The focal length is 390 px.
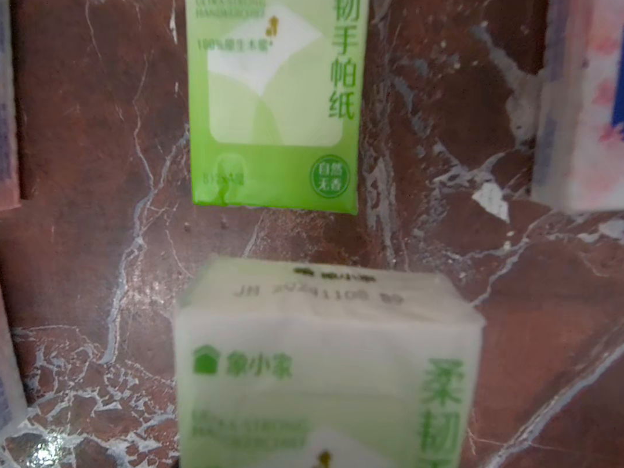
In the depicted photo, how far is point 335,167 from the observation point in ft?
0.39

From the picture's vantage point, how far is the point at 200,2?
0.11 meters

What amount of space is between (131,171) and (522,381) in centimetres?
17.8

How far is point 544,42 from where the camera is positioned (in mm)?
134

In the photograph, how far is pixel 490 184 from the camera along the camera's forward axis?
146 mm

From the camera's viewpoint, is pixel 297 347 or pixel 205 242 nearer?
pixel 297 347

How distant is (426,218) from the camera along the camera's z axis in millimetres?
150

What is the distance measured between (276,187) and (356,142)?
0.090 ft

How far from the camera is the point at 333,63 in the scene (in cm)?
11.1

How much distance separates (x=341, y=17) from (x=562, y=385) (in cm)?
16.0

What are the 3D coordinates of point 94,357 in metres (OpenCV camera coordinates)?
(-0.097, 0.051, 0.172)

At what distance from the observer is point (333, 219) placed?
15.2 cm

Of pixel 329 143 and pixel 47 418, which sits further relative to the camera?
pixel 47 418

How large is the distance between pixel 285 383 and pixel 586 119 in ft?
0.36

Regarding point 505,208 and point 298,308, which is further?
point 505,208

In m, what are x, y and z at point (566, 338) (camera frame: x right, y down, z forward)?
(0.103, 0.040, 0.159)

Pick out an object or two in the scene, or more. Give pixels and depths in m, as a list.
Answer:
- green packet (326, 414): 0.066 m

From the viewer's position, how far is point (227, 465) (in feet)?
0.22
